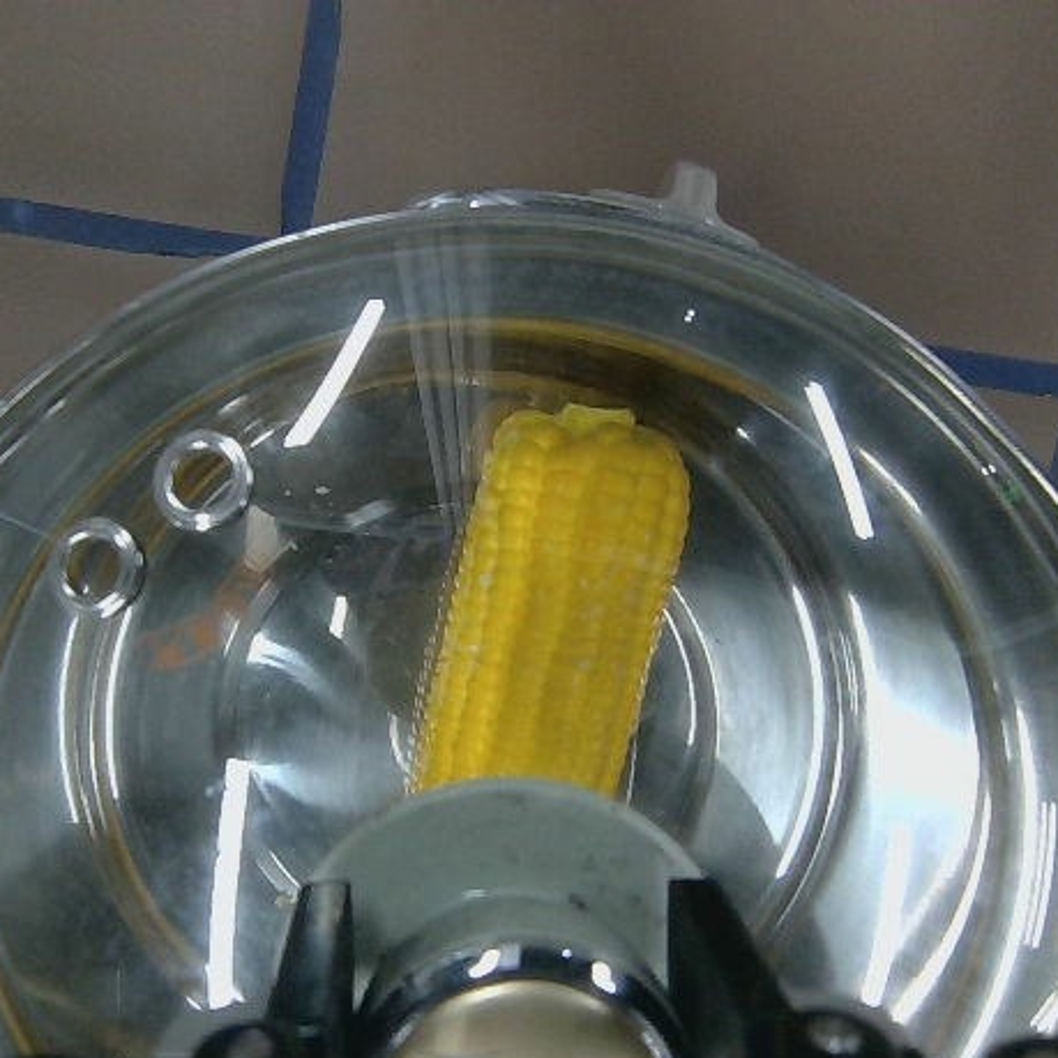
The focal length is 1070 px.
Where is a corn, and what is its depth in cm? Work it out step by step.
Pixel: (575, 535)
Edge pixels: (455, 584), (656, 633)
Span in the image = √((656 - 455)² + (633 - 584)²) = 207 px
Physical span ≈ 4.7 cm
Distance = focal length × physical span / span in the image = 1070 × 4.7 / 207 = 24.3 cm
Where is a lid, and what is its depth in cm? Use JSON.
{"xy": [134, 646], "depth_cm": 26.4}
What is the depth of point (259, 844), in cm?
29.3
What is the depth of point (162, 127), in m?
0.310
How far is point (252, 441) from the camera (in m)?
0.240
